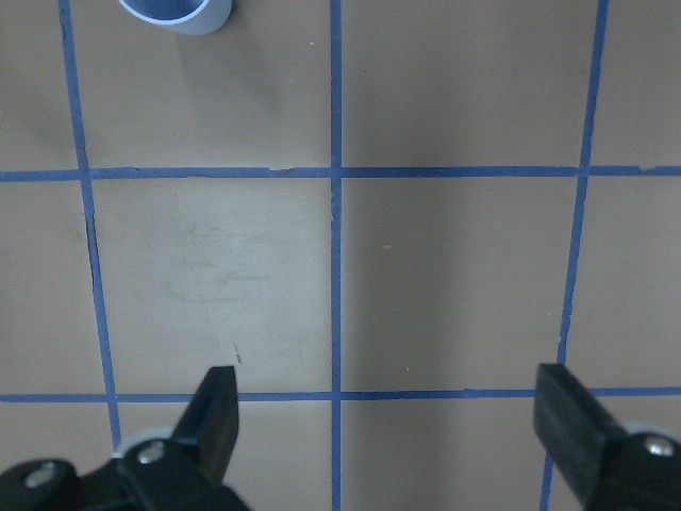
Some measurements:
The distance between the lens and point (114,364) is 51.6 cm.
Along the camera's viewing axis, point (168,289) is 49.7 cm out.
The range from the camera to point (294,233) is 48.6 cm.
